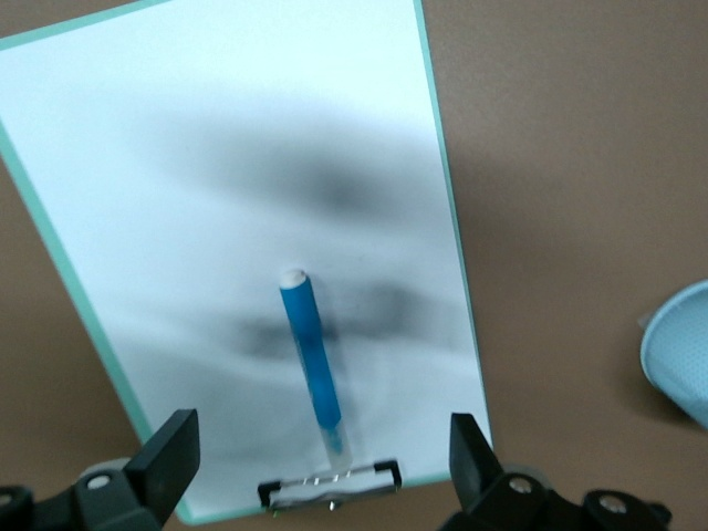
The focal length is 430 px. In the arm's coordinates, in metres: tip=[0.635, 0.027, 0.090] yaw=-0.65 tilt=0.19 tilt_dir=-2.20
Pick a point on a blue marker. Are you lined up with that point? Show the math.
Blue marker: at (295, 287)
Going straight down, the gripper lands at: (335, 324)
Gap right in the image ≈ -0.020 m
Gap up in the image ≈ 0.028 m
Image right, in the arm's axes = (cos(yaw), sin(yaw)) = (cos(-0.65), sin(-0.65)) = (0.796, -0.605)
Image up, in the arm's axes = (-sin(yaw), cos(yaw)) = (0.605, 0.796)
Move = gap right × image right + gap up × image up = -0.020 × (0.796, -0.605) + 0.028 × (0.605, 0.796) = (0.001, 0.034) m
Goal = tip + move = (0.635, 0.027) + (0.001, 0.034) = (0.636, 0.061) m
Distance to move = √(0.001² + 0.034²) = 0.034 m
Lined up (within 0.02 m)? 0.034 ≥ 0.02, so no
